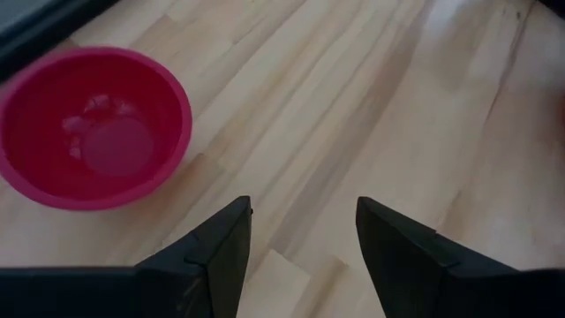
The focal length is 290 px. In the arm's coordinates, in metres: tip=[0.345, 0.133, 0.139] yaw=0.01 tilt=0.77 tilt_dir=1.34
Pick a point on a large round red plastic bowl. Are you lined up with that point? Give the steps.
Large round red plastic bowl: at (97, 117)
Where the gripper would land if it went straight down: (260, 248)
Error right in the image ≈ -0.137 m
Error up in the image ≈ 0.095 m
Image right, in the arm's axes = (cos(yaw), sin(yaw)) = (cos(0.01), sin(0.01)) = (1.000, 0.010)
Image up, in the arm's axes = (-sin(yaw), cos(yaw)) = (-0.010, 1.000)
Move = error right × image right + error up × image up = -0.137 × (1.000, 0.010) + 0.095 × (-0.010, 1.000) = (-0.138, 0.094) m
Target = tip + move = (0.345, 0.133) + (-0.138, 0.094) = (0.207, 0.227) m
Distance to move = √((-0.138)² + 0.094²) = 0.167 m
Lined up (within 0.02 m)? 0.167 ≥ 0.02, so no
